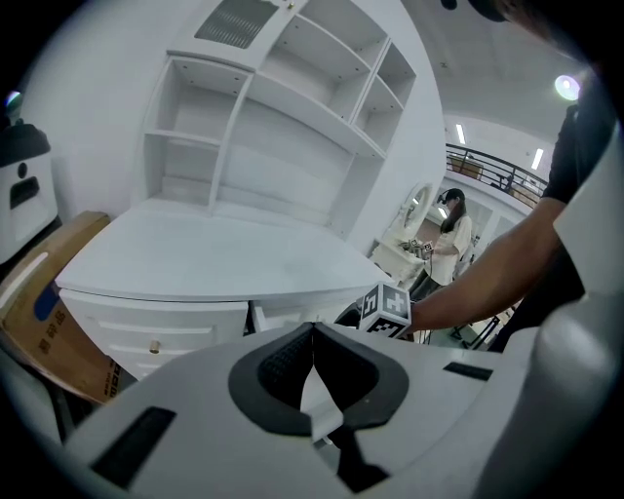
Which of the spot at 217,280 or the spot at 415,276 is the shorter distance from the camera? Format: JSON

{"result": "spot at 217,280"}

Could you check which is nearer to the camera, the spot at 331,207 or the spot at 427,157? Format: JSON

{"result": "spot at 331,207"}

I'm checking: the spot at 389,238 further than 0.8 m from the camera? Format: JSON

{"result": true}

